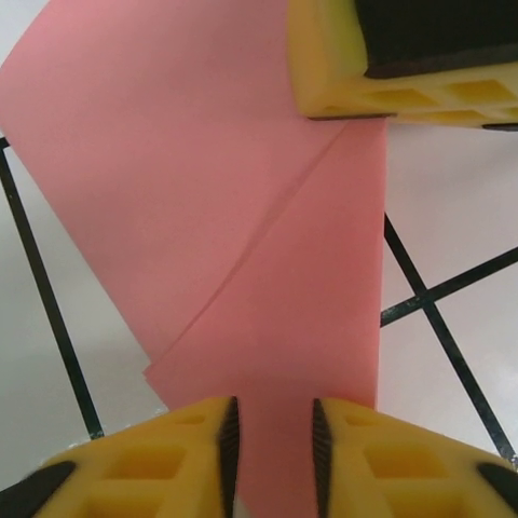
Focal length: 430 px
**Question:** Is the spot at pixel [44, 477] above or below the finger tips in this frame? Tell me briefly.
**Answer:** In the frame, the spot at pixel [44, 477] is below the finger tips.

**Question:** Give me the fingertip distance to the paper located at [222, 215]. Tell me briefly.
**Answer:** 2.3 inches.

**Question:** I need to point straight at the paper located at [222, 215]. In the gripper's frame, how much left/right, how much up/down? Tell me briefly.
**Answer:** It's 0.6 inches left and 1.2 inches up.

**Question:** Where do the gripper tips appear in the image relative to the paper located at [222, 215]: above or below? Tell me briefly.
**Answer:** In the image, the gripper tips are below the paper located at [222, 215].

